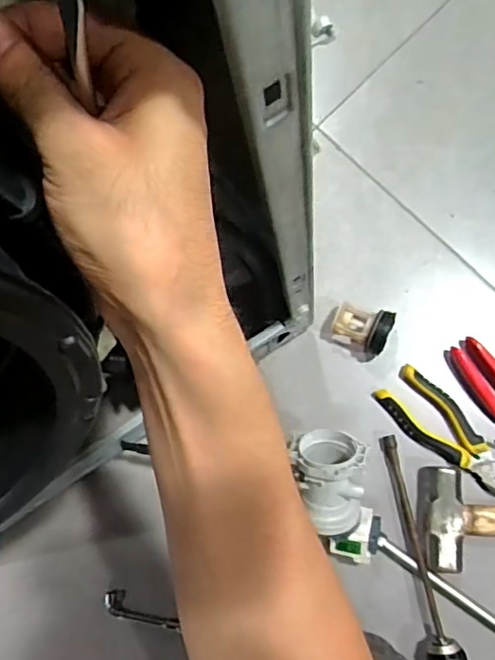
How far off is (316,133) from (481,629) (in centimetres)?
61.3

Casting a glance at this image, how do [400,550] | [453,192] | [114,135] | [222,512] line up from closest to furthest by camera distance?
[114,135] → [222,512] → [400,550] → [453,192]

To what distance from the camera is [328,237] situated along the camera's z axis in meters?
0.709

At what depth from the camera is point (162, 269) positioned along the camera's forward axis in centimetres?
18.6

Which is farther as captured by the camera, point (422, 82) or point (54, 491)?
point (422, 82)

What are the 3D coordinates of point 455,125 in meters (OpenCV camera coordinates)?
(0.260, -0.256, 0.741)

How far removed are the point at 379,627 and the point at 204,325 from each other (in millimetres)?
594

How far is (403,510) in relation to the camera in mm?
660

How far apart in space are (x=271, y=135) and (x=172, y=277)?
0.290 feet

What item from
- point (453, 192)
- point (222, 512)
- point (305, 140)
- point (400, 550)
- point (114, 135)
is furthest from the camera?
point (453, 192)

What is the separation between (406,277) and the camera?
2.339 feet

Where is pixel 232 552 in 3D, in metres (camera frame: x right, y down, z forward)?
(-0.007, 0.096, 0.242)

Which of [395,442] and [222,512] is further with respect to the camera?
[395,442]

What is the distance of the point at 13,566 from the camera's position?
693 mm

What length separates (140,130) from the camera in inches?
7.32

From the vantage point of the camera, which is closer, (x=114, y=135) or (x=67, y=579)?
(x=114, y=135)

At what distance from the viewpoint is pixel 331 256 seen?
70.9 cm

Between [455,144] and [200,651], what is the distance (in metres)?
0.670

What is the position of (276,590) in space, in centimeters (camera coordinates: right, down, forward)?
(1.3, 11.4, 24.6)

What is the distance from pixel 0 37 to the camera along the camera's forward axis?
18.5cm

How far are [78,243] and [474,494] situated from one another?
0.592m

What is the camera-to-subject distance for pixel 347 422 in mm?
688
